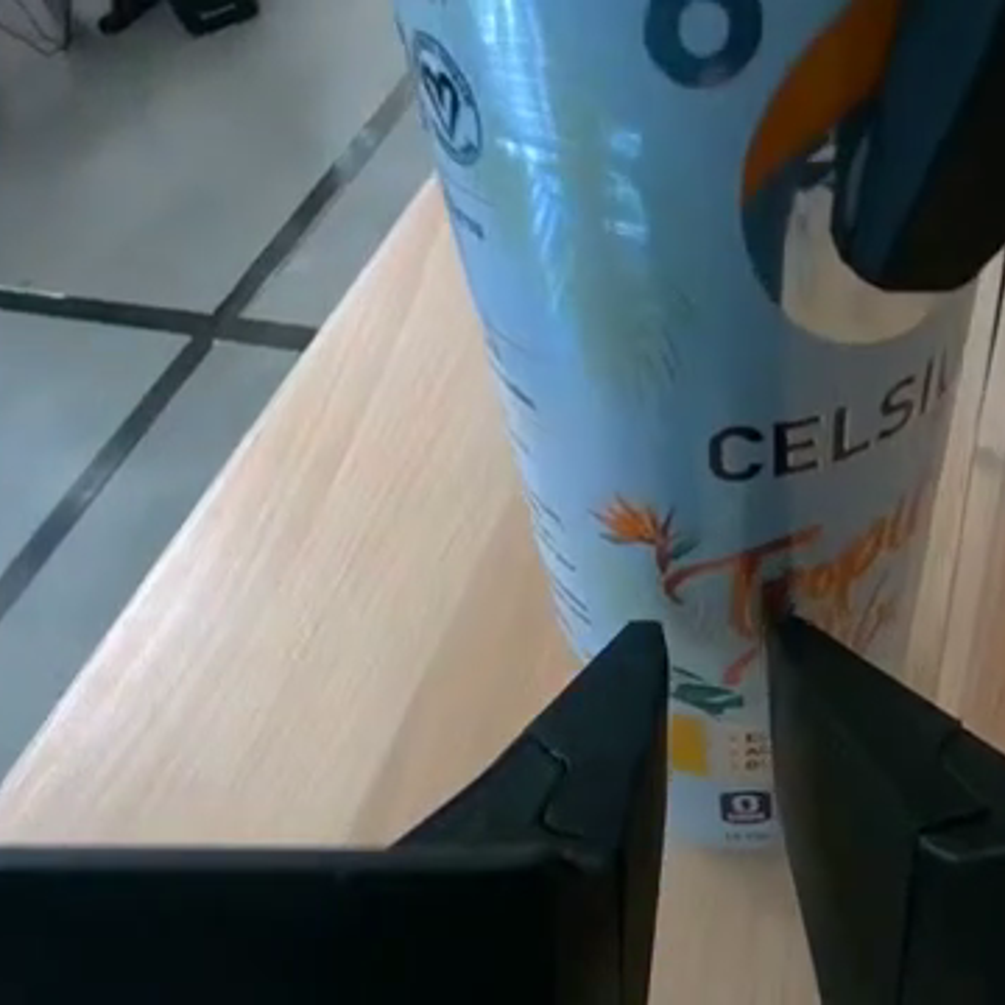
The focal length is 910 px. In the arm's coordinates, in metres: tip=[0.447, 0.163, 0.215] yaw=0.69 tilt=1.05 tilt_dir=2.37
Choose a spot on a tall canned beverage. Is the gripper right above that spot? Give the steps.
Tall canned beverage: pixel (657, 333)
Where the gripper would land: (768, 862)
Gap right in the image ≈ 0.001 m
Gap up in the image ≈ 0.011 m
Image right, in the arm's axes = (cos(yaw), sin(yaw)) = (cos(0.69), sin(0.69)) = (0.771, 0.637)
Image up, in the arm's axes = (-sin(yaw), cos(yaw)) = (-0.637, 0.771)
Move = gap right × image right + gap up × image up = 0.001 × (0.771, 0.637) + 0.011 × (-0.637, 0.771) = (-0.006, 0.009) m
New position = tip + move = (0.447, 0.163) + (-0.006, 0.009) = (0.441, 0.172) m
Distance to move = √((-0.006)² + 0.009²) = 0.011 m
Lined up (within 0.02 m)? 0.011 < 0.02, so yes
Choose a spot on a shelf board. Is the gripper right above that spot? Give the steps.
Shelf board: pixel (294, 615)
Where the gripper would land: (768, 862)
Gap right in the image ≈ -0.107 m
Gap up in the image ≈ 0.065 m
Image right, in the arm's axes = (cos(yaw), sin(yaw)) = (cos(0.69), sin(0.69)) = (0.771, 0.637)
Image up, in the arm's axes = (-sin(yaw), cos(yaw)) = (-0.637, 0.771)
Move = gap right × image right + gap up × image up = -0.107 × (0.771, 0.637) + 0.065 × (-0.637, 0.771) = (-0.124, -0.018) m
New position = tip + move = (0.447, 0.163) + (-0.124, -0.018) = (0.323, 0.145) m
Distance to move = √((-0.124)² + (-0.018)²) = 0.125 m
Lined up (within 0.02 m)? 0.125 ≥ 0.02, so no
